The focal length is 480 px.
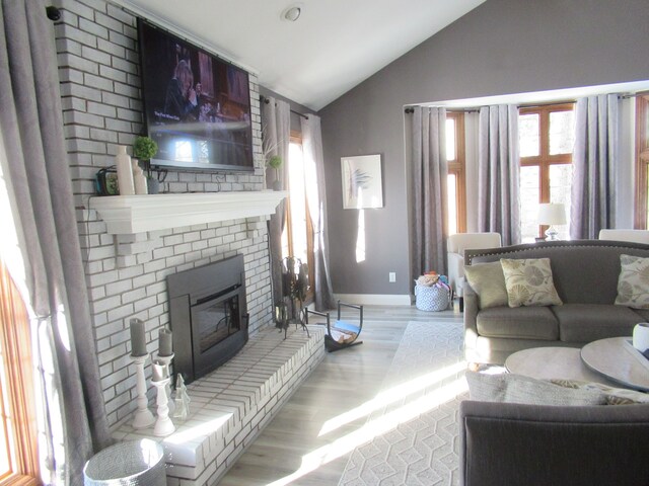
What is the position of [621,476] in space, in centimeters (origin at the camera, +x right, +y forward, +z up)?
(79, 128, -62)

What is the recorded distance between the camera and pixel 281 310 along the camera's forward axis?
3787 millimetres

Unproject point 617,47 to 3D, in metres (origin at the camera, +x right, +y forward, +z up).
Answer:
(2.90, 4.77, 1.95)

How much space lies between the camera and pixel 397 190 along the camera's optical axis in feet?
18.3

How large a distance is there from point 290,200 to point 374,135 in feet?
4.70

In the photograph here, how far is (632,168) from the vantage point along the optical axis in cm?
538

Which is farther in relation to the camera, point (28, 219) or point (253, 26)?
point (253, 26)

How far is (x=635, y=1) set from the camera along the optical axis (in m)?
4.66

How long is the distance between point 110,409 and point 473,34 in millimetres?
4920

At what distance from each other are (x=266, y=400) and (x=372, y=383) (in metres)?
0.91

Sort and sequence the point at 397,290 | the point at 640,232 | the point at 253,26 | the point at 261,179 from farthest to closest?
the point at 397,290 > the point at 640,232 > the point at 261,179 > the point at 253,26

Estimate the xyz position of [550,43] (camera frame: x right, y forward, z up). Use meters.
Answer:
(2.32, 4.95, 2.06)

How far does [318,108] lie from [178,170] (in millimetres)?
3213

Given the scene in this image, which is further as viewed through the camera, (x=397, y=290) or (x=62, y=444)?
(x=397, y=290)

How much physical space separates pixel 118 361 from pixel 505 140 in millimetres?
4858

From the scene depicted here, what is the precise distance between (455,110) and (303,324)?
3.43 meters

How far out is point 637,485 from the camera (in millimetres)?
1278

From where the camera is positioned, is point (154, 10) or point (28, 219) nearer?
point (28, 219)

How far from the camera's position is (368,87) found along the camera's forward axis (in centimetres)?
555

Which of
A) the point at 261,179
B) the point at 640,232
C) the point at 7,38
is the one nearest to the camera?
the point at 7,38

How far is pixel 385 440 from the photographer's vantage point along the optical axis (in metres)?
2.70

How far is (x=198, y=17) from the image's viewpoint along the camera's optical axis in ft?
9.30

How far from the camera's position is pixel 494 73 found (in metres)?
5.14
